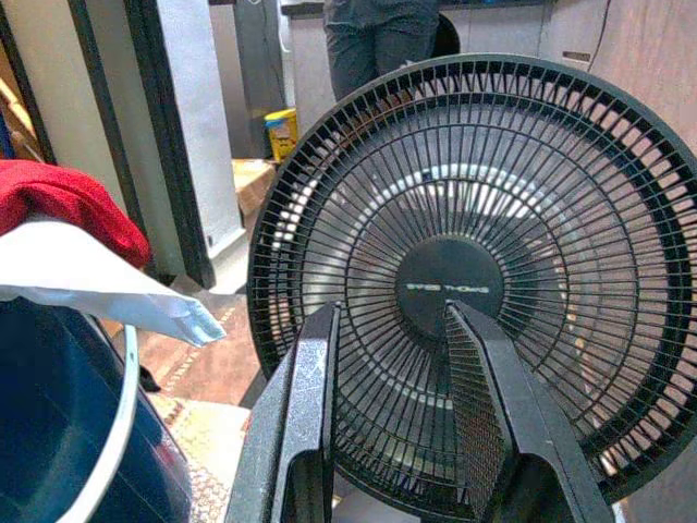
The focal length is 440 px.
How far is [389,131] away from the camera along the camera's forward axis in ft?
1.088

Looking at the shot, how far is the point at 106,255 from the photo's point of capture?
9.92 inches

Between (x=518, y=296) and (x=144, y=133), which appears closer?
(x=518, y=296)

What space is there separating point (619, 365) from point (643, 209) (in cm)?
10.6

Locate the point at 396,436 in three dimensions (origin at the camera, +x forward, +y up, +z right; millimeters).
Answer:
(326, -134, 37)

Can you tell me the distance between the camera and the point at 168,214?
1116 millimetres

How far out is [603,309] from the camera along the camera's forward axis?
0.987 feet

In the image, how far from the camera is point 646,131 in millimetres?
274

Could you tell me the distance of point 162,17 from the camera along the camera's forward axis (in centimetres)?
99.0

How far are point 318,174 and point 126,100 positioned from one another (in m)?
0.826

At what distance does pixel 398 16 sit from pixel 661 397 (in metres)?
1.105

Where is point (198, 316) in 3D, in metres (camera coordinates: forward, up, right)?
(0.255, -0.035, -0.086)

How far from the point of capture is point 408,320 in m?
0.326

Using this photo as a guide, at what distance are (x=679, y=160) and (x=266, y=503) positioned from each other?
0.312 m

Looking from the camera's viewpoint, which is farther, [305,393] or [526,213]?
[526,213]

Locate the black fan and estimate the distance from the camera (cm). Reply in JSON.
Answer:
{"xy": [467, 293], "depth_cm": 31.2}

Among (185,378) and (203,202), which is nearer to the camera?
(185,378)

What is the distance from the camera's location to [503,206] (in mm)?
312
